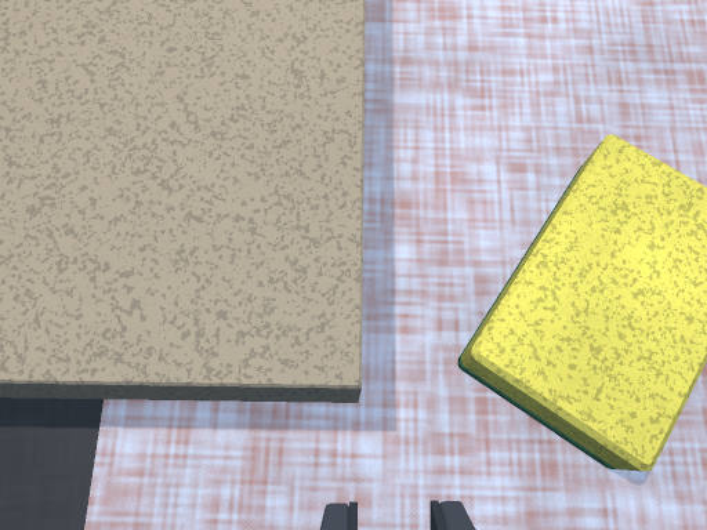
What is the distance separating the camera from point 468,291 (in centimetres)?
21.3

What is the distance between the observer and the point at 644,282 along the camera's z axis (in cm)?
18.7

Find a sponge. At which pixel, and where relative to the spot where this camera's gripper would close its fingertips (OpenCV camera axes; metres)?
[605, 311], offset (0.071, -0.043, 0.053)

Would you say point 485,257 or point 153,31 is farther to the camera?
point 485,257

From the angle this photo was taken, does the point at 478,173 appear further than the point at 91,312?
Yes

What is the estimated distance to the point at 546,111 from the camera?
0.776ft

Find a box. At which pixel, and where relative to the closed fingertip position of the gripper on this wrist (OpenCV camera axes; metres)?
[181, 199], offset (-0.059, -0.076, 0.036)

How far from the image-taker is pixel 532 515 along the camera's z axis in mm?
190

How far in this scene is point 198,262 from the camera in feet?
0.530

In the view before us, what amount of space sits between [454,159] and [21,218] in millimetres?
152

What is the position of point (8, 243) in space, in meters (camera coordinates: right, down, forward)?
(-0.096, -0.006, 0.163)

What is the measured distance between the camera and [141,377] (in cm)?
15.2

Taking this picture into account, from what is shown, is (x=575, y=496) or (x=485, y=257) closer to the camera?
(x=575, y=496)

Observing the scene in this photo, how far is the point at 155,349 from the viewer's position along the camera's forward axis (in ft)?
0.506

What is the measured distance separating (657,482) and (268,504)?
13.0 centimetres

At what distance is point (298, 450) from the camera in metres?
0.196

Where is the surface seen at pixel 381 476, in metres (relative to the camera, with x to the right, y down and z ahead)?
(0.009, 0.071, 0.193)

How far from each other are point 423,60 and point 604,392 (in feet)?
0.489
